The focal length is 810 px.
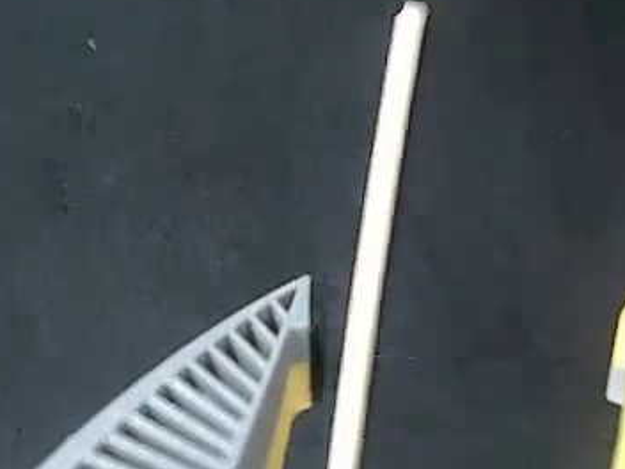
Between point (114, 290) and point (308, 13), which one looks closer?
point (308, 13)

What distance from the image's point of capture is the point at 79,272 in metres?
0.216

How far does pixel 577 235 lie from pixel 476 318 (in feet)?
0.103

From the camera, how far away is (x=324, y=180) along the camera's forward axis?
19.4cm

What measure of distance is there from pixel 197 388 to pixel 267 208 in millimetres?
98

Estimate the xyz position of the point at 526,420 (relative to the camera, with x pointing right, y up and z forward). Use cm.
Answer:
(5.3, -4.5, 20.0)

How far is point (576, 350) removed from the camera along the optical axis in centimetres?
19.2

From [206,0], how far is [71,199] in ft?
0.205

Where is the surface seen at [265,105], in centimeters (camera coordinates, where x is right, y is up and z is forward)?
(-1.1, 3.1, 19.3)

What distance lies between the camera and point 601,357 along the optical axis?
0.191 m

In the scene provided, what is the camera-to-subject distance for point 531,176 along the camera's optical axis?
0.183 meters

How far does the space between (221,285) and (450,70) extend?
7.9cm

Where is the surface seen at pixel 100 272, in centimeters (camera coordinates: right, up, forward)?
(-5.5, -1.0, 21.5)

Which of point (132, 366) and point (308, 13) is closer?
point (308, 13)

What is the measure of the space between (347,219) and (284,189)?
1.7cm

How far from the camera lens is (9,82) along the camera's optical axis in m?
0.206

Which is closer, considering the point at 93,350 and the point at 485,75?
the point at 485,75

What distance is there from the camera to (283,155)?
0.640ft

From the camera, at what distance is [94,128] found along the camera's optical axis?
8.05 inches

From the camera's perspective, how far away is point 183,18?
19.2 cm
